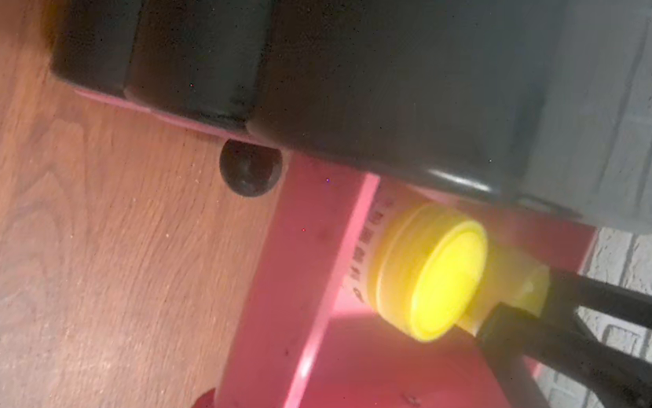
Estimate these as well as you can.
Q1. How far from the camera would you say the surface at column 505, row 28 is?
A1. 3.7 inches

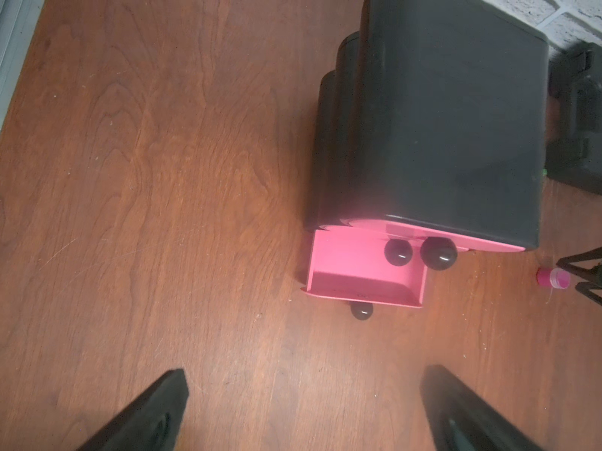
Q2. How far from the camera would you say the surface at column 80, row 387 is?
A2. 11.1 inches

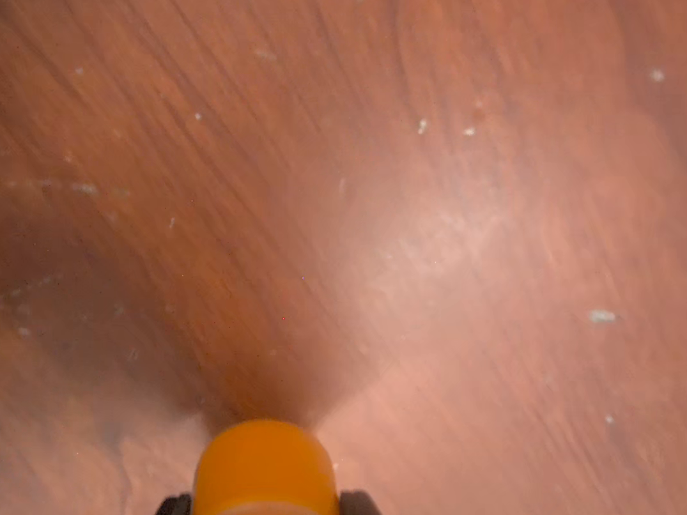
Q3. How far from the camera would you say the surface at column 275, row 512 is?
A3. 2.8 inches

